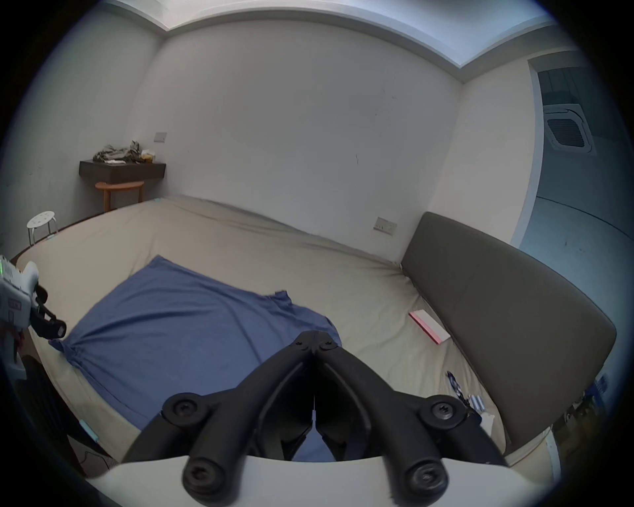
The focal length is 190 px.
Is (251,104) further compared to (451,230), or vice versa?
(251,104)

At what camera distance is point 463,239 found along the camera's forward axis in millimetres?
814

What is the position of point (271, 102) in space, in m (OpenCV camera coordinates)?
(-0.338, -1.130, 1.078)

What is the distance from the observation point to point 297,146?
1.208 meters

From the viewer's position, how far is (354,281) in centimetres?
94.1

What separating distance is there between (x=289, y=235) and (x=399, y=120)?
1201mm

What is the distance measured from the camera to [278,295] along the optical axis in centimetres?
59.5

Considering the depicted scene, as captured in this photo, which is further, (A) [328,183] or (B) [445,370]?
(A) [328,183]

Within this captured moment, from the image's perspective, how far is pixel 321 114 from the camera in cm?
111.4

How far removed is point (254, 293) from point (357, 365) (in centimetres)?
58.4

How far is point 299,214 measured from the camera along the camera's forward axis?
1396mm

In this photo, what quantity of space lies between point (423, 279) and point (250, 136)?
1.595m

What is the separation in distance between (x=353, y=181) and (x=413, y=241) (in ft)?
2.154

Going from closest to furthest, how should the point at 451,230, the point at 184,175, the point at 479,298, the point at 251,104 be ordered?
the point at 479,298 < the point at 451,230 < the point at 251,104 < the point at 184,175

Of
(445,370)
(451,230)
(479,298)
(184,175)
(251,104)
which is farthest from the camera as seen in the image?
(184,175)

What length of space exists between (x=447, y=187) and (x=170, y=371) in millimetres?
1710

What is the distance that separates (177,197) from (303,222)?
1088 mm

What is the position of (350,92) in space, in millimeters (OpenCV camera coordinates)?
(246, -1192, 1034)

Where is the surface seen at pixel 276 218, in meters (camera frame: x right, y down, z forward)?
(-0.317, -0.273, 1.412)

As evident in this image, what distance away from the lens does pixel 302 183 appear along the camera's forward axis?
1310 millimetres

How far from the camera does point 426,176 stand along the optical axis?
1.238 meters

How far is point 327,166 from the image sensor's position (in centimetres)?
125.8

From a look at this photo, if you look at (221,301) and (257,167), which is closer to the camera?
(221,301)
